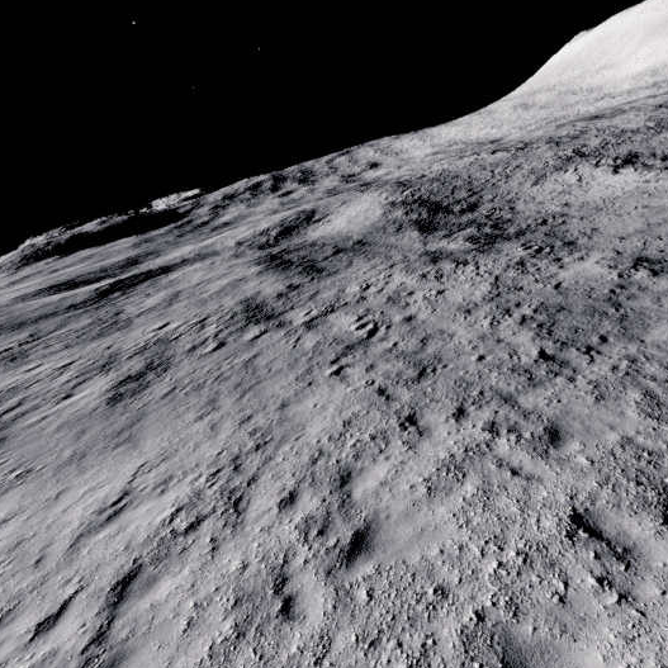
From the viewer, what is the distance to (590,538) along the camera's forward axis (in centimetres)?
535

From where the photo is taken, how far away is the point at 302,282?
89.7 ft

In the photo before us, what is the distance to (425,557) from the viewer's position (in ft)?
18.7

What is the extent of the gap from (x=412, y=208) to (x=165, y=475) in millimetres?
40791

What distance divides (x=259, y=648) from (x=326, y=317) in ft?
49.0

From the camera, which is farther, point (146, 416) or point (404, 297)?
point (404, 297)

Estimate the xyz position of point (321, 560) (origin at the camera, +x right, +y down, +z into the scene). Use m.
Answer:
(-0.20, 3.38, 6.11)

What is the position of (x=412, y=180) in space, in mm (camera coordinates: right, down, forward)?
(12089, -23875, 63071)

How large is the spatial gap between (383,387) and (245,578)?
6.19 metres

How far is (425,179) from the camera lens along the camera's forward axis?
199 feet

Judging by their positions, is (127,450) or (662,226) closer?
(127,450)

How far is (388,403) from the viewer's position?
33.9 ft

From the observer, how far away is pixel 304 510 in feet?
24.1

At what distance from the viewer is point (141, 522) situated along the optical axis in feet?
27.0

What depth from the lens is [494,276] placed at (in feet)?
61.3

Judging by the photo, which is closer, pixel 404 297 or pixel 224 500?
pixel 224 500

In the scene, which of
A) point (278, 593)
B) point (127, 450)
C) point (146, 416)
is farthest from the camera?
point (146, 416)

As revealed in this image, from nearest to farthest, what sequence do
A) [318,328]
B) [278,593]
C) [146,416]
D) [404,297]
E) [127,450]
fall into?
[278,593]
[127,450]
[146,416]
[318,328]
[404,297]

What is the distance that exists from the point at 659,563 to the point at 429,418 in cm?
472

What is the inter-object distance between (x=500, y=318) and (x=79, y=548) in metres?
13.2

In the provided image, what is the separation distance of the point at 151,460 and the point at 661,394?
38.3 feet

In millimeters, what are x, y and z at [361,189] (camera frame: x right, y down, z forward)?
(5000, -26638, 74386)

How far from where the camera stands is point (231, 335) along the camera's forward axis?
20366mm
